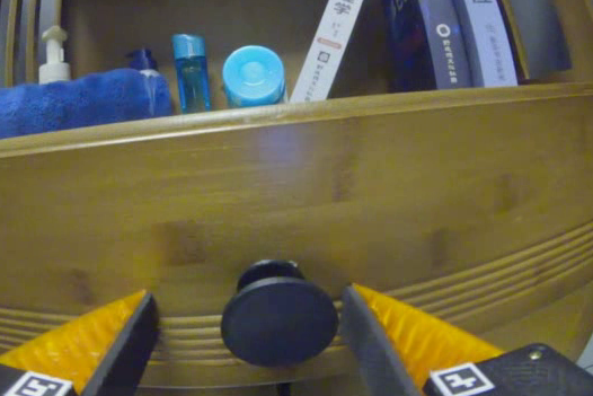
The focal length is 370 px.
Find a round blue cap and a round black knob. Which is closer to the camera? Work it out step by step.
Round blue cap: at (255, 78), depth ≈ 18.1 cm
Round black knob: at (279, 315), depth ≈ 13.0 cm
Compare the depths: 13.0 < 18.1
Closer: round black knob
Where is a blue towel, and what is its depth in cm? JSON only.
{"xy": [71, 103], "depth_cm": 27.1}
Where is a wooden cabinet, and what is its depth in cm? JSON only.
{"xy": [241, 186], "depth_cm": 15.8}
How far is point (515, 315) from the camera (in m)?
0.16
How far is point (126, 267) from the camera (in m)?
0.16
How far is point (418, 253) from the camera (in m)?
0.16
